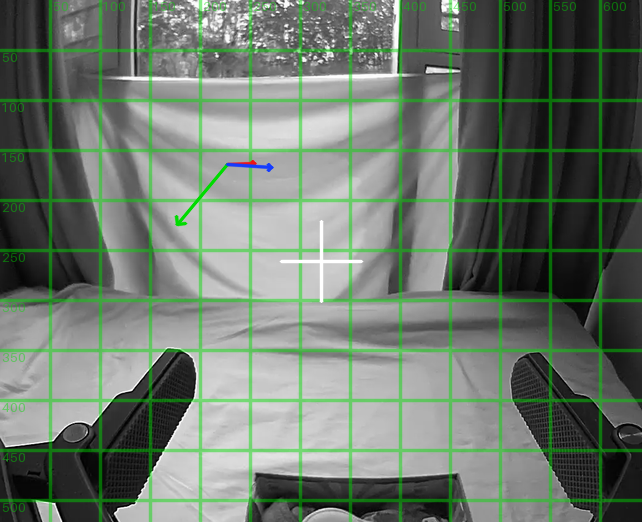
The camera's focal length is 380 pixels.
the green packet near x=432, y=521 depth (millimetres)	418
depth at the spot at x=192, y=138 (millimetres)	1075
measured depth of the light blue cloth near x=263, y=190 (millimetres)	1134
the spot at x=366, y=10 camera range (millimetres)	941
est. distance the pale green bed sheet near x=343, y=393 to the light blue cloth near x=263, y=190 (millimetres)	657
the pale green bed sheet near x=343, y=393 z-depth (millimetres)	764
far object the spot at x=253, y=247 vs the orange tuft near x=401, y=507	spot at x=253, y=247
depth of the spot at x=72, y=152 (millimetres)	1002
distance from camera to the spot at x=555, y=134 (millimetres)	820
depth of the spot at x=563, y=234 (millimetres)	960
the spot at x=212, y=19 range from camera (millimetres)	965
